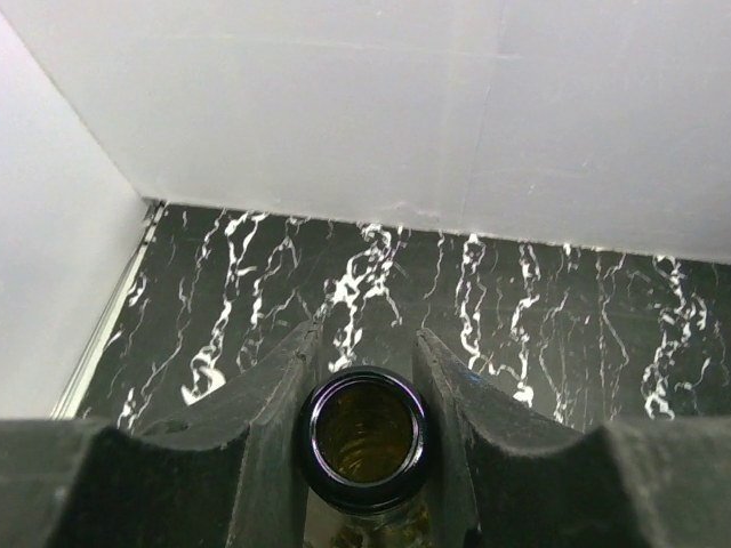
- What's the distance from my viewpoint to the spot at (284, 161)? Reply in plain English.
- The distance between the lens and the spot at (284, 161) is 52.3cm.
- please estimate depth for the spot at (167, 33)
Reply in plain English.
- From where the picture was taken, the spot at (167, 33) is about 41.2cm away.
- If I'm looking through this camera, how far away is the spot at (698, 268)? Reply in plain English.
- Along the camera's viewing axis, the spot at (698, 268) is 52.9cm out.
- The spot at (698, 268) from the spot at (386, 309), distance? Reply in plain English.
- The distance separating the spot at (698, 268) and the spot at (386, 309) is roughly 34.4cm.
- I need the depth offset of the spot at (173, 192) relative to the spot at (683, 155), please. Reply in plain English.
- The spot at (173, 192) is more remote from the camera than the spot at (683, 155) by 18.6cm.
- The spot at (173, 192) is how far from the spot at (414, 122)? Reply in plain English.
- The spot at (173, 192) lies at a distance from the spot at (414, 122) of about 32.6cm.
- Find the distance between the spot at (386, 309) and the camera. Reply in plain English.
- Seen from the camera, the spot at (386, 309) lies at a depth of 52.8cm.
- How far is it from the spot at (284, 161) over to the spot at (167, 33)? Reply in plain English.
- A straight line from the spot at (284, 161) to the spot at (167, 33) would be 15.9cm long.
